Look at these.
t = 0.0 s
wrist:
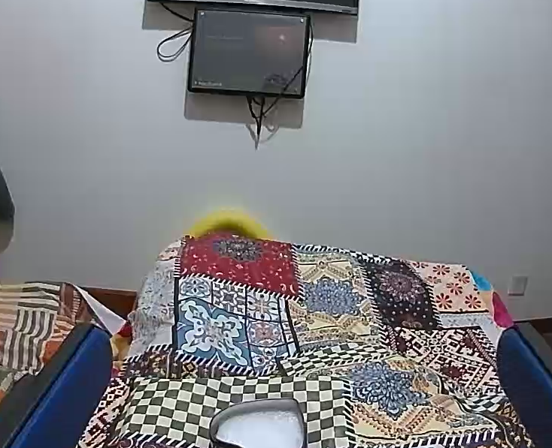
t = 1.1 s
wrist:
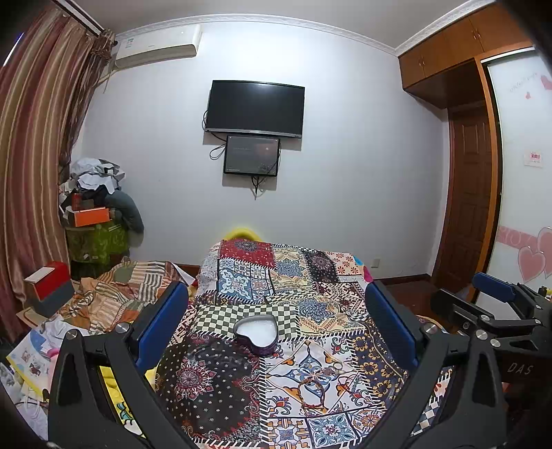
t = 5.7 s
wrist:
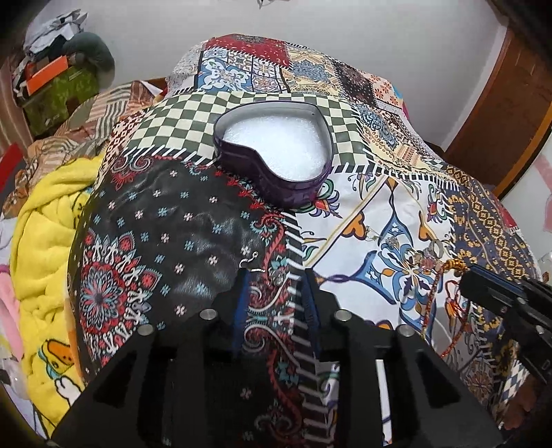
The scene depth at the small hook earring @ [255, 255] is 0.13 meters.
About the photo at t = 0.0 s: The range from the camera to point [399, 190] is 1.68 meters.
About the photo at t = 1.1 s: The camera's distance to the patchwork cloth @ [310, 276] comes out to 0.86 meters.
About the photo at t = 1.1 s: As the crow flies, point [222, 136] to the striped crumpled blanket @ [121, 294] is 1.27 meters.
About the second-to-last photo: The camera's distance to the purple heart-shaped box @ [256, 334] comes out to 0.42 meters.
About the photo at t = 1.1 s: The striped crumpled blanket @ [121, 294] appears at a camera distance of 0.71 meters.
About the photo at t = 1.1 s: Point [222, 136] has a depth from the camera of 1.49 meters.
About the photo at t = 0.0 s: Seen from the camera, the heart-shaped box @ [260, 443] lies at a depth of 0.43 meters.
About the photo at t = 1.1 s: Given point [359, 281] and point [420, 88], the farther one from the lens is point [420, 88].
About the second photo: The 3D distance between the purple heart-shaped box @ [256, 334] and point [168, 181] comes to 1.46 meters.
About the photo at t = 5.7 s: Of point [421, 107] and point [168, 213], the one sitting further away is point [421, 107].
